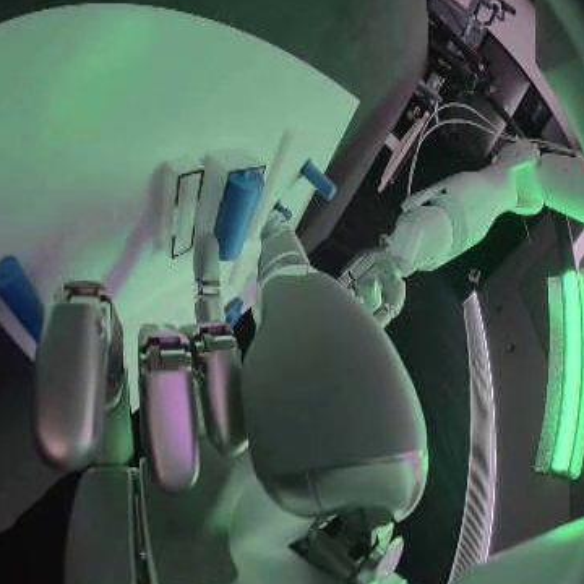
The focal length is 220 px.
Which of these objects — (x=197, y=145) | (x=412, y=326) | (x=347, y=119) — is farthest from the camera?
(x=412, y=326)

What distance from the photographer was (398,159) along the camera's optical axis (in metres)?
1.375

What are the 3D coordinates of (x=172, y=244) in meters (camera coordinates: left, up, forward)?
(0.081, 0.027, 0.134)

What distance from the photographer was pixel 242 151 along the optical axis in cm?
15.3

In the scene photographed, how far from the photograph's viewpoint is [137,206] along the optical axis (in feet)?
0.339

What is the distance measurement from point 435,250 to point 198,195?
39.4cm

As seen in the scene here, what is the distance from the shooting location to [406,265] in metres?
0.362

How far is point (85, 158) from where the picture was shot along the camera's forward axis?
61mm

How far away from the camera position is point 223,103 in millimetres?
110

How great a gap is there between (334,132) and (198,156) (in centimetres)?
21.2

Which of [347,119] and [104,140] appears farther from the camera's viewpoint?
[347,119]

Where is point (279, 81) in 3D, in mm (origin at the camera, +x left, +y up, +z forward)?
(4, 125, 136)

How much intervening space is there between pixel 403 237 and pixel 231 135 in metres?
0.336

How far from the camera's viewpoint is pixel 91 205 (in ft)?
0.249

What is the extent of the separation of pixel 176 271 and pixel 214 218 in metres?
0.059

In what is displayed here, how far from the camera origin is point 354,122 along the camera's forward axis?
0.311m

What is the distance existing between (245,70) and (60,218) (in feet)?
0.408

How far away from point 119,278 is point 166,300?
0.069m

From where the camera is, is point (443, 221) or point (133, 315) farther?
point (443, 221)

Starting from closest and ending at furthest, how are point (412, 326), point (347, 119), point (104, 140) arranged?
point (104, 140)
point (347, 119)
point (412, 326)

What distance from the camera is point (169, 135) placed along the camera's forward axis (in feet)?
0.312

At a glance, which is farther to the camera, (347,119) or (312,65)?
(347,119)

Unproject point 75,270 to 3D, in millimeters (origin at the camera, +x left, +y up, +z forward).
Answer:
(121, 12, 83)
